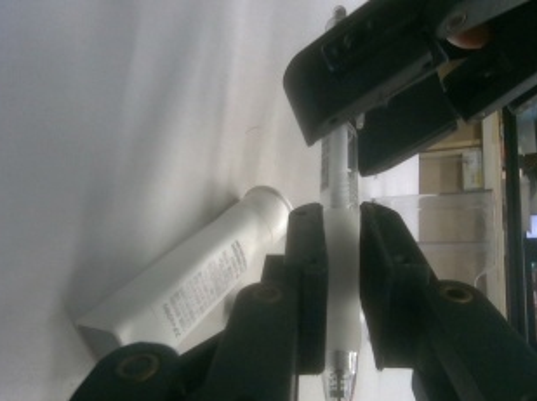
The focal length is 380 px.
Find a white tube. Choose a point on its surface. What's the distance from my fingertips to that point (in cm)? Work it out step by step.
Where the fingertips would meet: pixel (337, 230), depth: about 11.2 cm
White tube: pixel (152, 311), depth: about 10.7 cm
Ahead = object depth - fingertip depth = 10.7 - 11.2 = -0.5 cm
Right of the fingertips: about -5.3 cm
Down from the fingertips: about 2.3 cm
Straight-line distance = sqrt(ahead^2 + right^2 + down^2) = sqrt((-0.5)^2 + (-5.3)^2 + 2.3^2) = 5.8 cm
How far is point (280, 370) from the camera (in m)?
0.051
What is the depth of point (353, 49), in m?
0.078
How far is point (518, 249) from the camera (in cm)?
109.1
